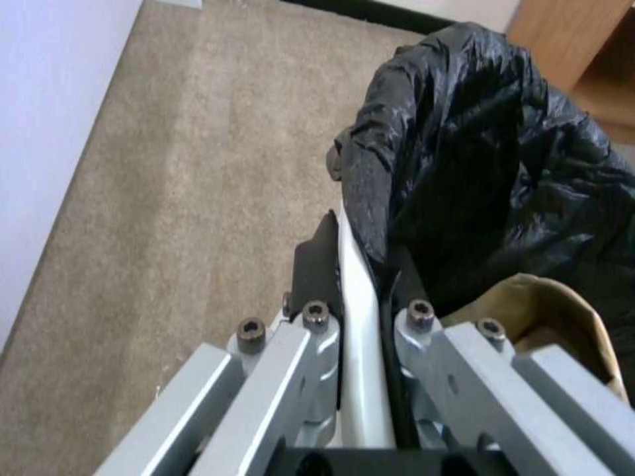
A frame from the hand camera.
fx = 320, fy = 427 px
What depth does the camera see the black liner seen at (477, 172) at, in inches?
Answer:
7.2 inches
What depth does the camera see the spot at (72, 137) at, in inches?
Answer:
20.3 inches
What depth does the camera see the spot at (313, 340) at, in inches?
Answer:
3.3 inches
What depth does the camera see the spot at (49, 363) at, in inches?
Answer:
16.0 inches
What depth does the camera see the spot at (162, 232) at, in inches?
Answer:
20.7 inches
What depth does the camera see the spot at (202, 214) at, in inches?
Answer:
22.0 inches
